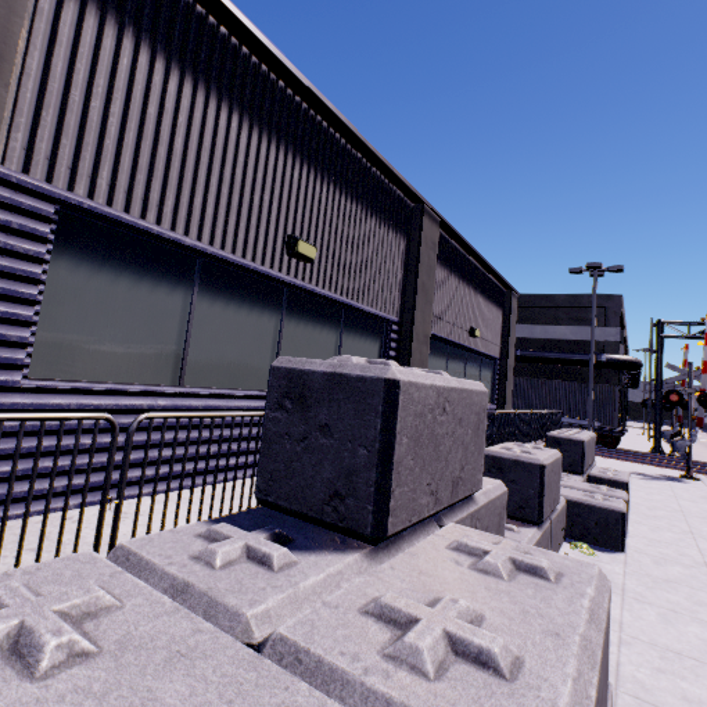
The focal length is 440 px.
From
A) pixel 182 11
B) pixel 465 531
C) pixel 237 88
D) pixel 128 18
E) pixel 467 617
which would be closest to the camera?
pixel 467 617

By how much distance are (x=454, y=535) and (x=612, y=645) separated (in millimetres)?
4269

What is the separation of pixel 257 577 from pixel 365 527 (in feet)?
2.34

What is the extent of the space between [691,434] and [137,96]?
2479 cm

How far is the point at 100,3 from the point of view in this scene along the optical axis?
343cm

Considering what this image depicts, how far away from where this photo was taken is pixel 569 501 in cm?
976

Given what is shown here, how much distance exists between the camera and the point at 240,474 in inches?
209

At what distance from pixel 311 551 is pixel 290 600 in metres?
0.48

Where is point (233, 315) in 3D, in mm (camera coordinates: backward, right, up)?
(-5186, -1445, 470)

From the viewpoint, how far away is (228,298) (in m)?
5.09

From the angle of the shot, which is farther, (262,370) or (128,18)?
(262,370)

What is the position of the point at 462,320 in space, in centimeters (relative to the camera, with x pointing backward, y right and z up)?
(-1201, 285, 92)

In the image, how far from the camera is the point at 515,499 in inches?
288

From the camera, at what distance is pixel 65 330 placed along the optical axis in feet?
11.7

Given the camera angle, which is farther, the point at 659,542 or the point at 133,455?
the point at 659,542

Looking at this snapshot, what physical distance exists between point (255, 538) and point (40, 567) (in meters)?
0.92

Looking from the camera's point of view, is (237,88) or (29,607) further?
(237,88)

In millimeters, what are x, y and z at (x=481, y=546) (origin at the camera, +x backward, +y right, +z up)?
(-2646, 708, -1073)

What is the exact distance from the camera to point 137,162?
385 cm

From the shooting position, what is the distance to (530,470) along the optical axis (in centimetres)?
723

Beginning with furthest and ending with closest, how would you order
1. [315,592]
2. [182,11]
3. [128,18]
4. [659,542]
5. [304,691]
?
[659,542] > [182,11] > [128,18] > [315,592] > [304,691]

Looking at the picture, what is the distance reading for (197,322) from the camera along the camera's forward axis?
4.74 meters

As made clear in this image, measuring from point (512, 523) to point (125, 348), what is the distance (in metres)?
6.08
